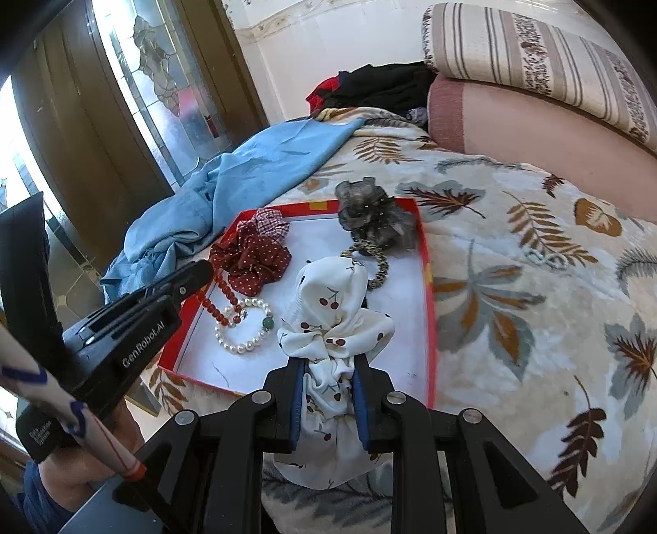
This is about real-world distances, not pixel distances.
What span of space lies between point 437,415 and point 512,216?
0.351 meters

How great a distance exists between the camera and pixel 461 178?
0.369 meters

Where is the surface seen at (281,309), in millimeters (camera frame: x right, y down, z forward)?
(-45, 28, 259)

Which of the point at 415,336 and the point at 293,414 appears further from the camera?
the point at 415,336

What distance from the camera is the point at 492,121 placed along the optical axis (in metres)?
0.383

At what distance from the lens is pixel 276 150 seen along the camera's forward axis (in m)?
0.588

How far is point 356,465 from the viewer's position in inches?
3.42

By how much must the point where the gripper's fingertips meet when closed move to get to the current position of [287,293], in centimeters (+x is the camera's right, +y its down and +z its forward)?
(-4.1, -2.5, 14.3)

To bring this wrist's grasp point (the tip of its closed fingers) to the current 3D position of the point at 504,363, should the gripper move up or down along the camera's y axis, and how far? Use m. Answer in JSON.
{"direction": "down", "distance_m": 0.035}

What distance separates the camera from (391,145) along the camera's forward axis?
0.495 m

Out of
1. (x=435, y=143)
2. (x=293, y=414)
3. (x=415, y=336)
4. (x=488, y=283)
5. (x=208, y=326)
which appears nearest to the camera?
(x=293, y=414)

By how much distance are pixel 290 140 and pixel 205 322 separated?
21.75 inches

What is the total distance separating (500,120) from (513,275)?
0.422m

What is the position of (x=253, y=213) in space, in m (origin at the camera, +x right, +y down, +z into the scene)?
(-0.108, -0.107, 0.368)

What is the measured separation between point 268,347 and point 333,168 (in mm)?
388

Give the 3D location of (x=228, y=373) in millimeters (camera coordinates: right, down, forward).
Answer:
(-94, 89, 225)

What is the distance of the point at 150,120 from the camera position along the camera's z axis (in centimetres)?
65.9

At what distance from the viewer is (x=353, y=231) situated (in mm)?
278

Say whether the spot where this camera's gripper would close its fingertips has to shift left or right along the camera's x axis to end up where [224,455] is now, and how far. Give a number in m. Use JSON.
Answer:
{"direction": "left", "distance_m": 0.026}

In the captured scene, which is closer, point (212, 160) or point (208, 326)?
point (208, 326)

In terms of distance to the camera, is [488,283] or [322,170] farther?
[322,170]

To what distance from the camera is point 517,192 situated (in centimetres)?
31.6

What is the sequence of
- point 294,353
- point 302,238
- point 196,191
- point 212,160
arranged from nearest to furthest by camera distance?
point 294,353 → point 302,238 → point 196,191 → point 212,160

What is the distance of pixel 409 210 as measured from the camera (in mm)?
305

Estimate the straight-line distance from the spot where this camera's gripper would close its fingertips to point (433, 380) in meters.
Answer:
0.090

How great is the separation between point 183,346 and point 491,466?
300mm

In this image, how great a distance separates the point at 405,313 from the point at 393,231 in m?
0.090
